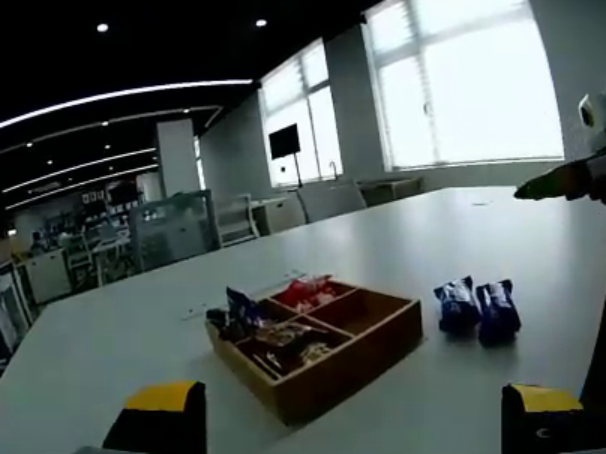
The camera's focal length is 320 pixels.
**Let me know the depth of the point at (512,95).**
1.82 m

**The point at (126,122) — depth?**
4.97 m

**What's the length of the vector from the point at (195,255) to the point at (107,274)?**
3.01 m

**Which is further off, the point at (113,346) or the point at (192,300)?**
the point at (192,300)

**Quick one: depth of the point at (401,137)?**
2.82 m

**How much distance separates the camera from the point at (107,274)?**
3.52 m

